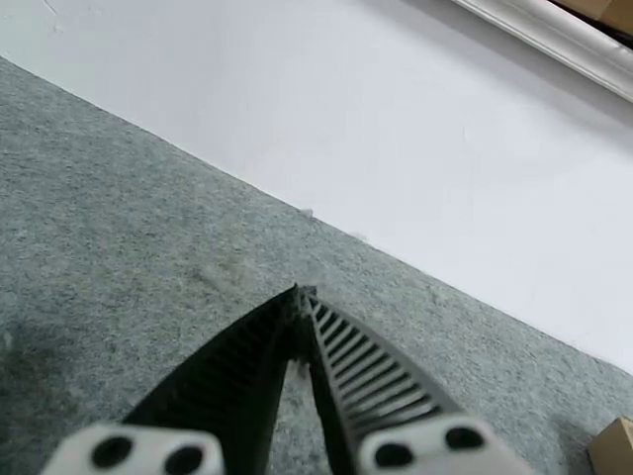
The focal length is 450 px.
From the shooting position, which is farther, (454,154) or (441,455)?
(454,154)

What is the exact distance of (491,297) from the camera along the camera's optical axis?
49.8 cm

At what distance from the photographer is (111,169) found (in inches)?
14.97

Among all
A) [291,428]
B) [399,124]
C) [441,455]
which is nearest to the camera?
[441,455]

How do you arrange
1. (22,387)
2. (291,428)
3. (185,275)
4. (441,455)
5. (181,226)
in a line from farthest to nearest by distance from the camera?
(181,226), (185,275), (291,428), (22,387), (441,455)

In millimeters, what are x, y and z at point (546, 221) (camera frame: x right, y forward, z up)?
(232, 451, 18)

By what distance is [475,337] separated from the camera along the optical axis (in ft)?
1.401

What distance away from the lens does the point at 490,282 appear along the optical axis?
1.606 ft

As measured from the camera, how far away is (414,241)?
479mm

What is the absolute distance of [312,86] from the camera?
42.2 centimetres

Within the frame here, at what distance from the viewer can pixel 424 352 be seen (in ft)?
1.223

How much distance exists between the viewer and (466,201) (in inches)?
17.81

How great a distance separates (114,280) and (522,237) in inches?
15.19

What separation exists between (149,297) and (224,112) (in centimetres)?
22.7

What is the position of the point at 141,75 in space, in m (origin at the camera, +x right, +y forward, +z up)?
(-0.171, 0.439, 0.160)

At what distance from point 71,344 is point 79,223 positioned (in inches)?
4.23

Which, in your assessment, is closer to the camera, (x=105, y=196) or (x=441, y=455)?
(x=441, y=455)

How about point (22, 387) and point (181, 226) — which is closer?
point (22, 387)

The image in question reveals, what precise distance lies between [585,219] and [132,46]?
1.552 feet

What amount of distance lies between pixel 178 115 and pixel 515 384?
0.408m

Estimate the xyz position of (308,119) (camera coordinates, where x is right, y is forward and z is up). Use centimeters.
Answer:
(-0.8, 43.6, 11.7)

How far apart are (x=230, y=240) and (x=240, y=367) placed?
28.3 centimetres

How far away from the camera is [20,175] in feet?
1.063
